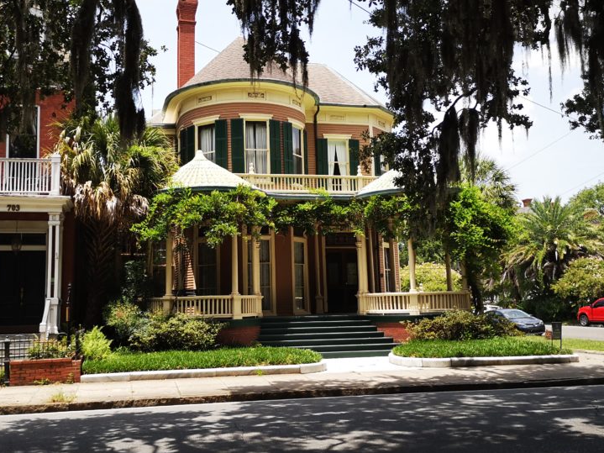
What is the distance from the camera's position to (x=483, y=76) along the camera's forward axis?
9.60 metres

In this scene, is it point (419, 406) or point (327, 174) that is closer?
point (419, 406)

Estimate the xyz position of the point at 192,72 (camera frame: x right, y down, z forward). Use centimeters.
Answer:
(-448, -630, 2558)

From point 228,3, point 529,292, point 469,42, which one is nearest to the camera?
point 469,42

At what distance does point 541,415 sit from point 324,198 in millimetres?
11308

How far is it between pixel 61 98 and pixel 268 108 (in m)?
7.20

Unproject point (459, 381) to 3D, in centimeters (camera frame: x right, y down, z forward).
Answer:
(317, 315, 1327)

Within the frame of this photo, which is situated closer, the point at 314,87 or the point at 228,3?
the point at 228,3

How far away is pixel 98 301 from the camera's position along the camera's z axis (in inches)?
754

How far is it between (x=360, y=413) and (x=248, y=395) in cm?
269

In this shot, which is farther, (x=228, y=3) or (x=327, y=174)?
(x=327, y=174)

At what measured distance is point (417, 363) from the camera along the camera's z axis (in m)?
16.1

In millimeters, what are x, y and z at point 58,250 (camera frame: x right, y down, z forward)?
(-7122, 717, 18199)

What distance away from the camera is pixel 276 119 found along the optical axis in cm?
2298

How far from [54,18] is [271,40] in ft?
14.0

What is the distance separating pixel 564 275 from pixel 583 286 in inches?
69.3

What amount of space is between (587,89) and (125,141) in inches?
333

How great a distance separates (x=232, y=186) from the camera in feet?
62.1

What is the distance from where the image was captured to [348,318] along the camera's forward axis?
20406 millimetres

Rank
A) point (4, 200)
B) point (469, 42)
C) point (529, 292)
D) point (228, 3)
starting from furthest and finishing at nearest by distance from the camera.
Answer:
point (529, 292)
point (4, 200)
point (228, 3)
point (469, 42)

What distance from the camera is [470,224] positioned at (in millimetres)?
19951

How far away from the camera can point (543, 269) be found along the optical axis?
4384cm

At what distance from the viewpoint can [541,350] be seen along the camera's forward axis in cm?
1696
